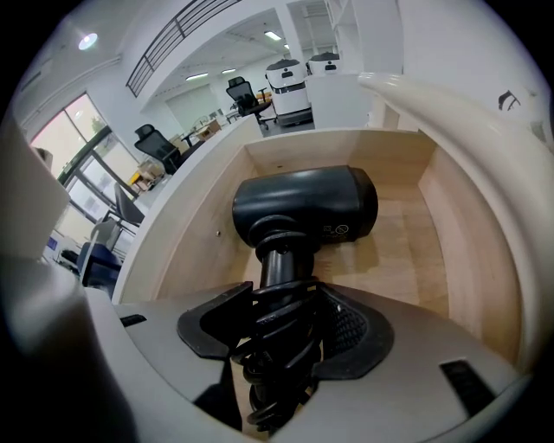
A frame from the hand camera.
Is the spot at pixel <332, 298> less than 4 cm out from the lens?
Nope

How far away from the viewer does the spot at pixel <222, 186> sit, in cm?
I'd estimate 13.5 cm.

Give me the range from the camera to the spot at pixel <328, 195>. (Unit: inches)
That's 3.7 in.

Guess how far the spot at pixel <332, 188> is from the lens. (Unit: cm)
Somewhere near 9.5 cm.

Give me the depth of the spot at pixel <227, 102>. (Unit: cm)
About 357.1 cm from the camera.

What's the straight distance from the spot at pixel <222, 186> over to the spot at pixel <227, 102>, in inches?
I get 225.7 in.

